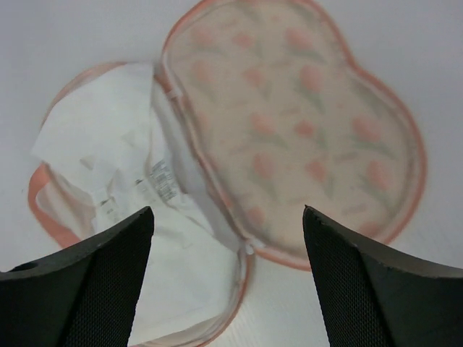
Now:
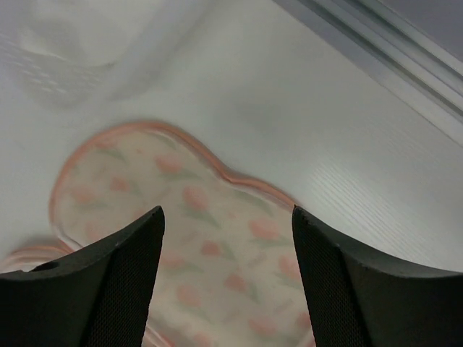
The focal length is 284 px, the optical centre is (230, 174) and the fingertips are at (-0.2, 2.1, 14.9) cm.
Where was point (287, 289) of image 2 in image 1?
[366, 195]
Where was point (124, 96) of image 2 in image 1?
out of view
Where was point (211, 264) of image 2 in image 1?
[299, 144]
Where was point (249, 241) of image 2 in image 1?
[346, 136]
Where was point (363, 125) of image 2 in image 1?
out of view
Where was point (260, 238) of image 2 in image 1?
[358, 137]
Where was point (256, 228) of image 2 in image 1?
[359, 125]
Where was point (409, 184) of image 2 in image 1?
out of view
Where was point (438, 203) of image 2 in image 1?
out of view
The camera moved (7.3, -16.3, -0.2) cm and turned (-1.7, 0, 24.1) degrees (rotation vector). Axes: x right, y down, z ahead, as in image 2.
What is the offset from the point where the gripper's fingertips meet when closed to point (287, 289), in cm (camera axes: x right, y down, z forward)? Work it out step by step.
Match in image 1: (366, 195)
Lens distortion: small
With the camera's turn undone = (366, 195) rotated by (1.7, 0, -24.1) degrees = (361, 129)
Disparity in y = 129 − 289 = -160 px
Pixels from centre = 129 − 174 = -45 px
Depth = (focal length × move down − pixels from centre × move ahead) ÷ disparity = (284 × (-16.3) − (-45) × (-0.2)) ÷ (-160) = (-4629.2 − 9) ÷ (-160) = -4638.2 ÷ (-160) = 29.0 cm
Right of the camera = (x − centre x) × depth ÷ focal length = (287 − 230) × 29.0 ÷ 284 = 5.8 cm
Down from the camera = (y − centre y) × depth ÷ focal length = (289 − 174) × 29.0 ÷ 284 = 11.7 cm
Offset = (right, down, depth) − fingertips = (5.8, 11.7, 29.0) − (-0.2, 2.1, 14.9) = (6.0, 9.6, 14.1) cm
Would closing now pinch that exact spot? no
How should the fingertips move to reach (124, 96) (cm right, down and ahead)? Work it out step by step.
Match in image 1: out of view, so can't triangulate
Depth ≈ 30.5 cm
Right of the camera = (x − centre x) × depth ÷ focal length = (124 − 230) × 30.5 ÷ 284 = -11.4 cm
Down from the camera = (y − centre y) × depth ÷ focal length = (96 − 174) × 30.5 ÷ 284 = -8.4 cm
Offset = (right, down, depth) − fingertips = (-11.4, -8.4, 30.5) − (-0.2, 2.1, 14.9) = (-11.2, -10.5, 15.6) cm
Would closing now pinch that exact spot? no
